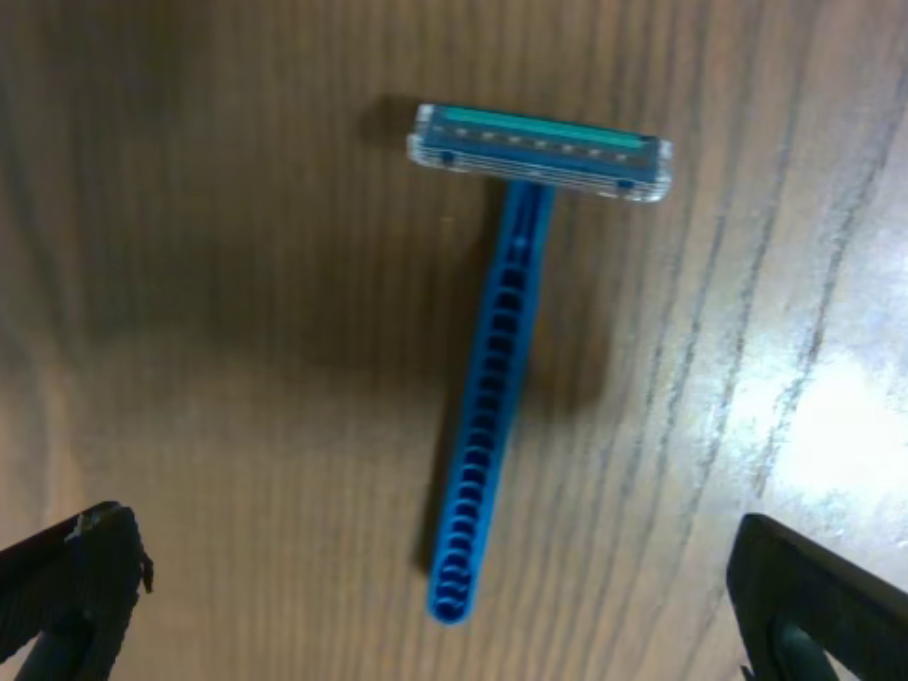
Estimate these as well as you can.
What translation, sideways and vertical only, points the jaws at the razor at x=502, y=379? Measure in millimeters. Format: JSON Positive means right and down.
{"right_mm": 15, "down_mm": -10}
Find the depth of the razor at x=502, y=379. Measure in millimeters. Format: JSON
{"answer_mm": 128}
